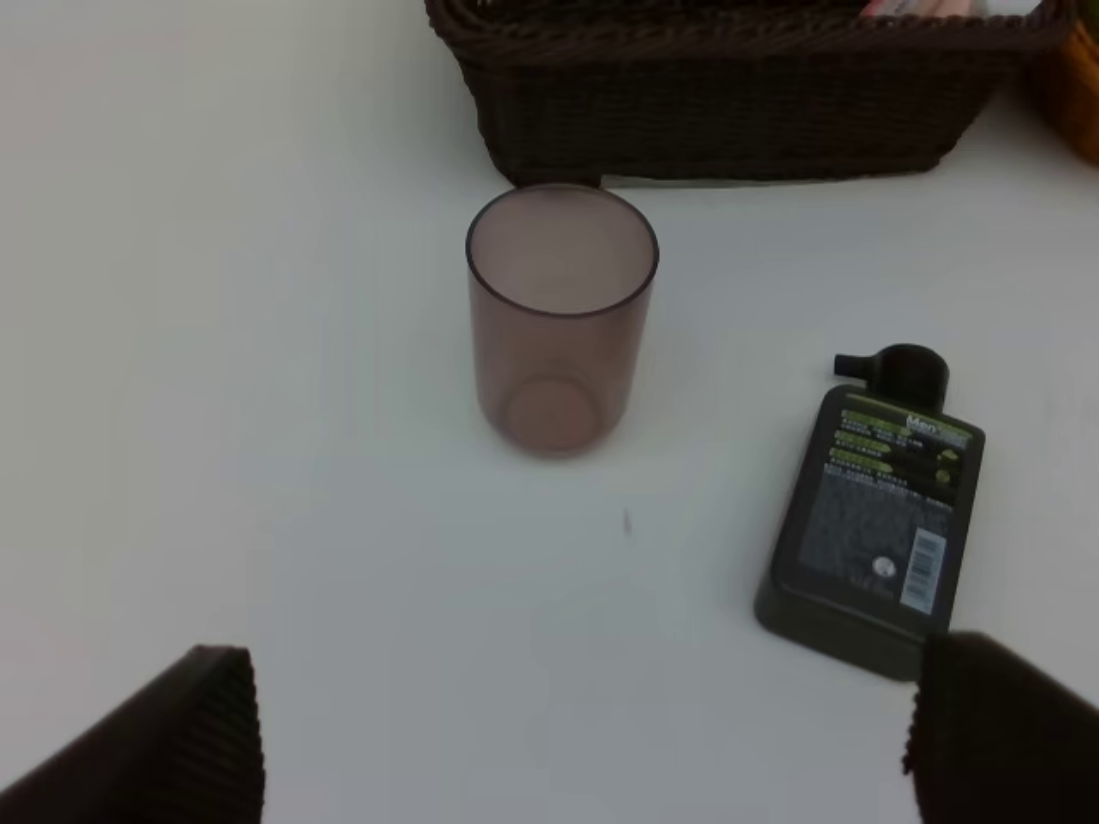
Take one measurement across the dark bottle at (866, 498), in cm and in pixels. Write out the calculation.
Actual span ~ 6.2 cm
Opposite edges: (800, 477), (966, 532)
Span in the image = sqrt((966 - 800)**2 + (532 - 477)**2) = 175 px
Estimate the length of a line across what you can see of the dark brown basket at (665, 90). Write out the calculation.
Actual span ~ 24.3 cm
Opposite edges: (473, 92), (991, 92)
Span in the image = 991 - 473 = 518 px
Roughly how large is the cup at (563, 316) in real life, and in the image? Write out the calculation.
Actual span ~ 10.8 cm
Opposite edges: (563, 184), (563, 454)
Span in the image = 454 - 184 = 270 px
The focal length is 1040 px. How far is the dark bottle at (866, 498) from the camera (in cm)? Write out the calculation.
Distance from the camera = focal length * actual span / span in the image = 1040 * 6.2 / 175 = 36.8 cm
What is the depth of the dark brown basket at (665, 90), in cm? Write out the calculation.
Distance from the camera = focal length * actual span / span in the image = 1040 * 24.3 / 518 = 48.8 cm
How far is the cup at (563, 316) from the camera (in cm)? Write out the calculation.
Distance from the camera = focal length * actual span / span in the image = 1040 * 10.8 / 270 = 41.6 cm
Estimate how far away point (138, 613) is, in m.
0.39
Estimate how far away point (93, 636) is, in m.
0.39
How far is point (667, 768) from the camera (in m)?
0.37
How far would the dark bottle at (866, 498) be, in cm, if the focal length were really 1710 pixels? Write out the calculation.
Distance from the camera = focal length * actual span / span in the image = 1710 * 6.2 / 175 = 60.6 cm
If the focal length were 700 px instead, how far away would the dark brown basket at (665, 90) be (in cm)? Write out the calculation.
Distance from the camera = focal length * actual span / span in the image = 700 * 24.3 / 518 = 32.8 cm
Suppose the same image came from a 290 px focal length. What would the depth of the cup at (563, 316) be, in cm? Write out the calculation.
Distance from the camera = focal length * actual span / span in the image = 290 * 10.8 / 270 = 11.6 cm
